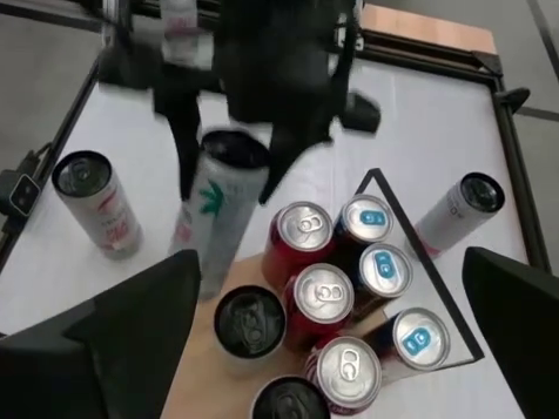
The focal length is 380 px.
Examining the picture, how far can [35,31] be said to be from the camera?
5.916 feet

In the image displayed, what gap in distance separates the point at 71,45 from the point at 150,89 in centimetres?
191.9

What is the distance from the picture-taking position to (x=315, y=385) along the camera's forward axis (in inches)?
10.89

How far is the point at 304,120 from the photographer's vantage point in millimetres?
206

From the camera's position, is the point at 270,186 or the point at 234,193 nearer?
the point at 234,193

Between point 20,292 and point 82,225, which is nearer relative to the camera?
point 82,225

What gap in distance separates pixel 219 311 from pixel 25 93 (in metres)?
1.757

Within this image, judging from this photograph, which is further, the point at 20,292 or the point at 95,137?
the point at 95,137

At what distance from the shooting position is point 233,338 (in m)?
0.282

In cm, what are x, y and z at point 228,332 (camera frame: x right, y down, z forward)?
(-3.7, 9.0, 28.3)

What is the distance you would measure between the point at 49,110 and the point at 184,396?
61.93 inches

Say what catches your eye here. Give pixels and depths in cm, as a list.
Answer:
- white canned beverage (217, 204): 27.9 cm

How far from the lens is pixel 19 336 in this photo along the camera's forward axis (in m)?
0.062

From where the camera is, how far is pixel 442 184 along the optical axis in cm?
62.6

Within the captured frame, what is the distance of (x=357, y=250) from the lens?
365 mm

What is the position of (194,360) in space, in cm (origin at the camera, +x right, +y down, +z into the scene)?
(-9.0, 16.1, 41.1)

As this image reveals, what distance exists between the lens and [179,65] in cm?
22.7

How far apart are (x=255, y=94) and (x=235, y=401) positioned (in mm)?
328
